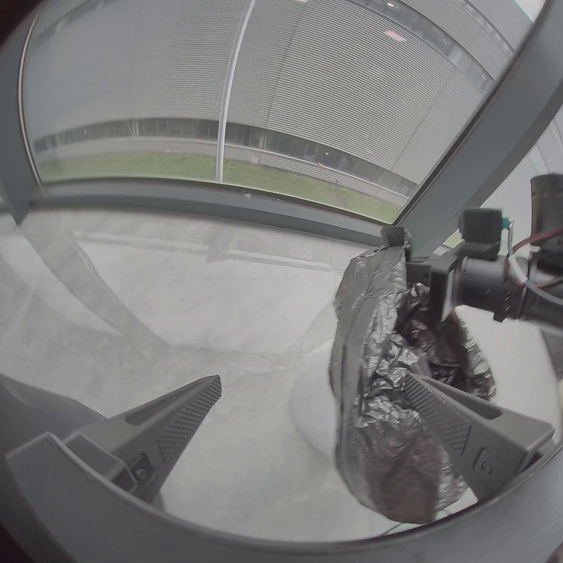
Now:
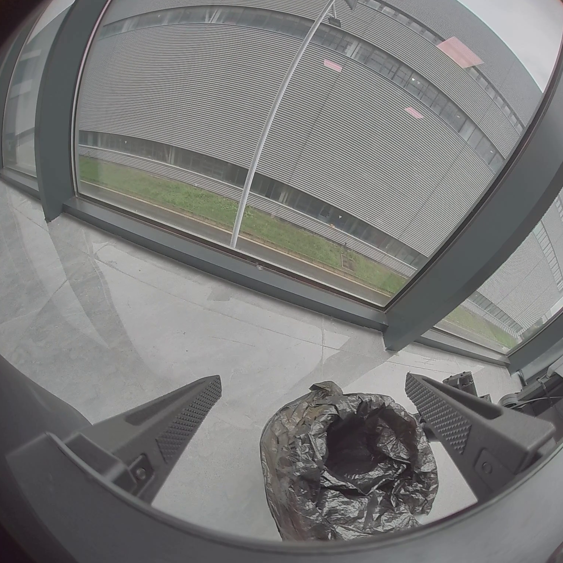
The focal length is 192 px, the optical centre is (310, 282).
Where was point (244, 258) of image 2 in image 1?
[229, 189]
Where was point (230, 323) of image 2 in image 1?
[226, 260]
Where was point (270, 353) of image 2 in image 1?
[276, 284]
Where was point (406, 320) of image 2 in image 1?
[418, 232]
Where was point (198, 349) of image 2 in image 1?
[194, 294]
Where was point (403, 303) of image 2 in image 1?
[413, 216]
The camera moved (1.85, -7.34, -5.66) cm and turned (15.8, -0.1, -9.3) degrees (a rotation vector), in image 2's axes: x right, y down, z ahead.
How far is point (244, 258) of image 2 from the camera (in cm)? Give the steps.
Same point in image 1: (229, 189)
Lens distortion: too large to triangulate
Depth ≈ 58.6 cm
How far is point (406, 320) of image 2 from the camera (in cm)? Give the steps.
Same point in image 1: (418, 232)
Lens distortion: too large to triangulate
Depth ≈ 59.8 cm
